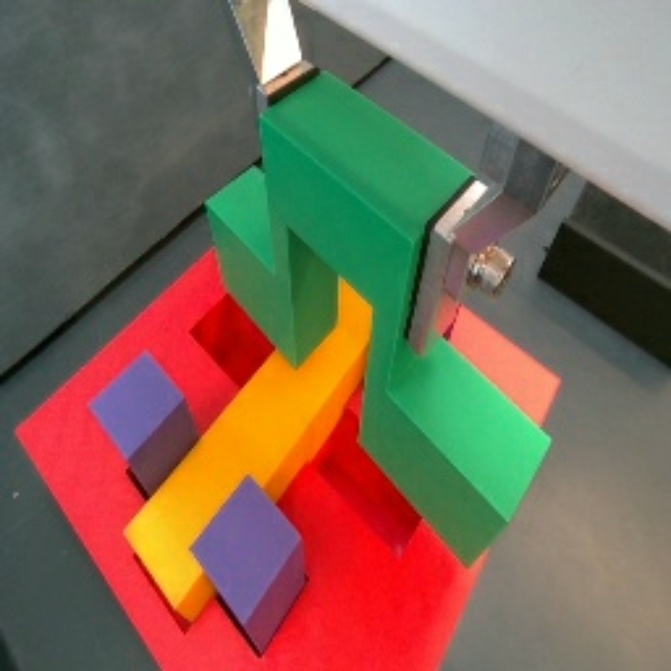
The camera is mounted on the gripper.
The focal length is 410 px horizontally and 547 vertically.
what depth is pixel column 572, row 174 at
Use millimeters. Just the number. 438
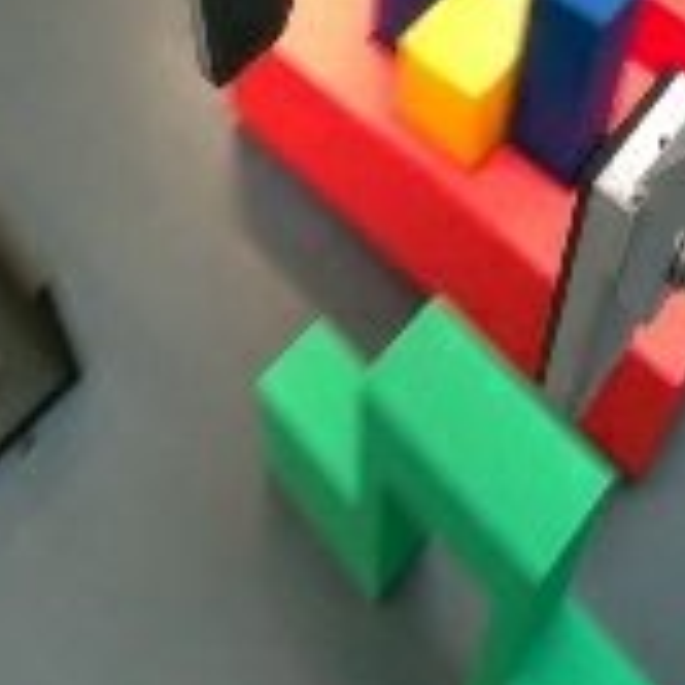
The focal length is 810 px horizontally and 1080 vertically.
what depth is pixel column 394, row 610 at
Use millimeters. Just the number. 289
